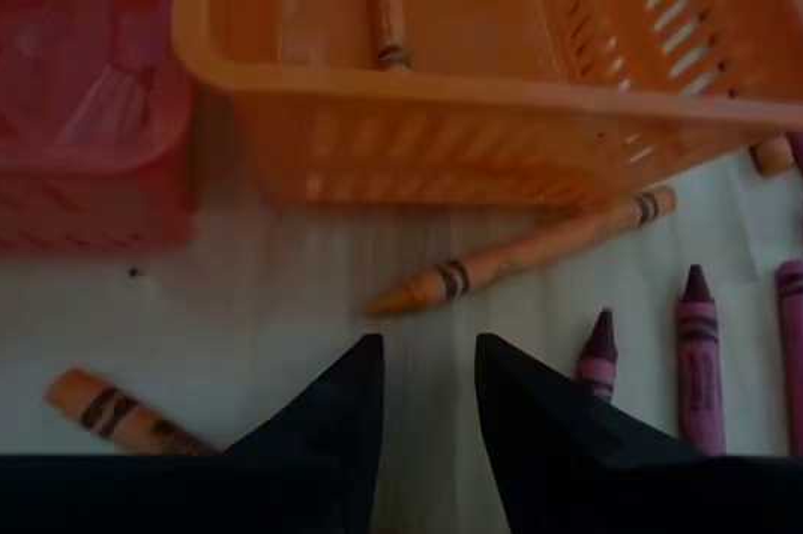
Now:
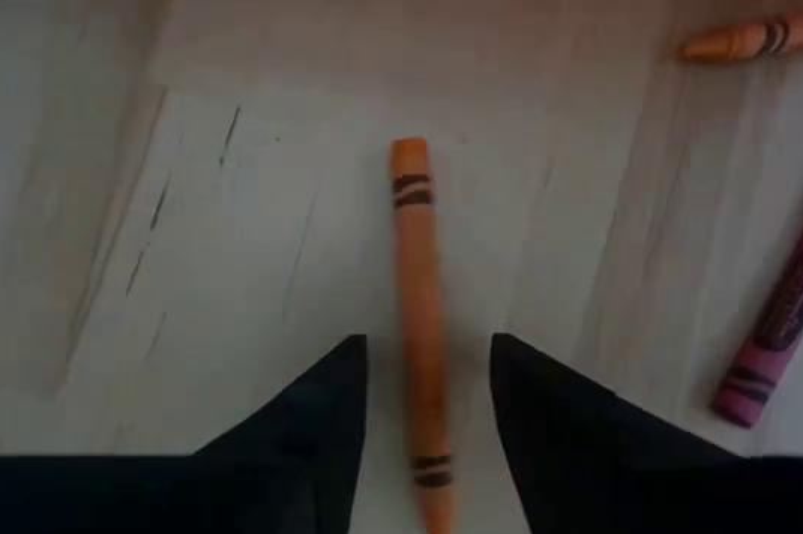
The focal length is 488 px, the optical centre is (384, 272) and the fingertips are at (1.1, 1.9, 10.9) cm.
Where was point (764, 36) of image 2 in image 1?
[444, 285]
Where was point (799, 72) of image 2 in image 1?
[501, 296]
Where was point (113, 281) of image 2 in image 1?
out of view
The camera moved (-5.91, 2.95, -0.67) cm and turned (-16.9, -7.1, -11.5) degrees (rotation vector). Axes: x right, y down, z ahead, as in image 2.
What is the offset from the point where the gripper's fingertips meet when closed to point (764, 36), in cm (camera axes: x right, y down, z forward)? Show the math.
In image 1: (444, 285)
Lens distortion: small
Corrected for the turn = (444, 285) rotated by (16.9, 7.1, 11.5) degrees = (521, 156)
Parallax in x = 521 − 764 = -243 px
Pixels from centre = 521 − 384 = 137 px
Depth = (focal length × move right − pixels from centre × move ahead) / parallax = (488 × (-5.91) − 137 × (-0.67)) / (-243) = (-2884.08 − (-91.79)) / (-243) = -2792.29 / (-243) = 11.5 cm
Right of the camera ≈ 9.1 cm
Down from the camera ≈ -5.7 cm
From the fingertips = (right, down, depth) − fingertips = (9.1, -5.7, 11.5) − (1.1, 1.9, 10.9) = (8.0, -7.6, 0.6) cm
If I closed now, would that point be between the fingertips? no
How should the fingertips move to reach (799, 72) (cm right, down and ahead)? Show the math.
In image 1: (501, 296)
Lens distortion: small
Corrected for the turn = (501, 296) rotated by (16.9, 7.1, 11.5) degrees = (578, 180)
Parallax in x = 578 − 799 = -221 px
Pixels from centre = 578 − 384 = 194 px
Depth = (focal length × move right − pixels from centre × move ahead) / parallax = (488 × (-5.91) − 194 × (-0.67)) / (-221) = (-2884.08 − (-129.98)) / (-221) = -2754.1 / (-221) = 12.5 cm
Right of the camera ≈ 10.8 cm
Down from the camera ≈ -5.2 cm
From the fingertips = (right, down, depth) − fingertips = (10.8, -5.2, 12.5) − (1.1, 1.9, 10.9) = (9.7, -7.1, 1.6) cm
If I closed now, would that point be between the fingertips? no
